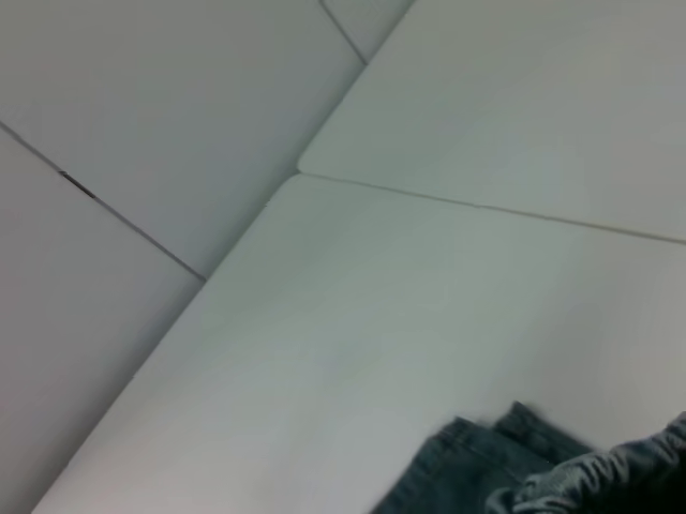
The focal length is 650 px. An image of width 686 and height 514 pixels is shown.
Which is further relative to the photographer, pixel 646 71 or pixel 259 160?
pixel 259 160

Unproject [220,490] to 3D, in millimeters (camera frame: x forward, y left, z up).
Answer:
(609, 121, -217)

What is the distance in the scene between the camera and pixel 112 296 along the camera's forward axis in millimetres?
795

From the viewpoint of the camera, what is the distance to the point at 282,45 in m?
0.84

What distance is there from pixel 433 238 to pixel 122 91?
1.279ft

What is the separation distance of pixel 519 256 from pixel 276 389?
0.886 ft

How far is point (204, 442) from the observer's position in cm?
66.3

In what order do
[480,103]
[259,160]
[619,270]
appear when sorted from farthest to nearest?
[259,160]
[480,103]
[619,270]

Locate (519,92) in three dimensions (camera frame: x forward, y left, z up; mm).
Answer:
(680, -176, 173)

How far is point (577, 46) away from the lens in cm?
66.6

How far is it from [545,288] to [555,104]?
0.703ft

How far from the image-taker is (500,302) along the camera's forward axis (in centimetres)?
53.4

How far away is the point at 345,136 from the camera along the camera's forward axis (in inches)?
33.50

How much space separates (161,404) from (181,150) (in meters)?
0.30

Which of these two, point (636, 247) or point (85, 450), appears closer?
point (636, 247)

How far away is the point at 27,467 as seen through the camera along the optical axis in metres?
0.79

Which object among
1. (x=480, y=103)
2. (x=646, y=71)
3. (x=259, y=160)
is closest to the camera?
(x=646, y=71)

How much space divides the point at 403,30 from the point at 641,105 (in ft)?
1.44

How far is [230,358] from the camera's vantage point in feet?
2.37

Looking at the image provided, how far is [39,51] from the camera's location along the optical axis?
0.67 meters

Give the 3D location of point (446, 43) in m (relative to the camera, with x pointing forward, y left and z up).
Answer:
(0.828, -0.122, 0.273)

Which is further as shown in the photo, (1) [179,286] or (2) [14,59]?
(1) [179,286]

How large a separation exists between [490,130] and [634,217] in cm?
21.1
